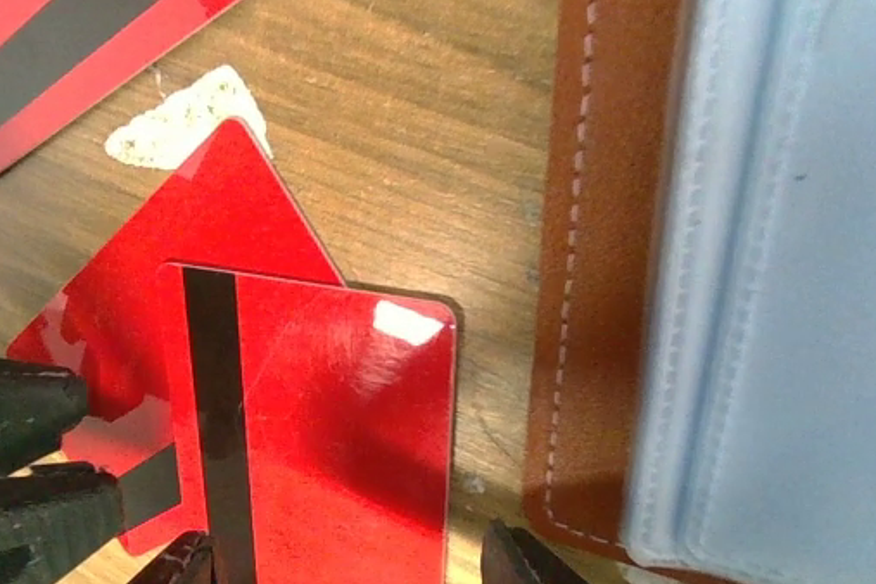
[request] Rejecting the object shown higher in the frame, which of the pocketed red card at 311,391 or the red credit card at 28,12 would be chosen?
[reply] the pocketed red card
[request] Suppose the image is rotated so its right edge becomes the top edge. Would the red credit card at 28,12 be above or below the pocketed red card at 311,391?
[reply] below
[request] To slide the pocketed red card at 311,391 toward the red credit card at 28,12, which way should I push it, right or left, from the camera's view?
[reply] left
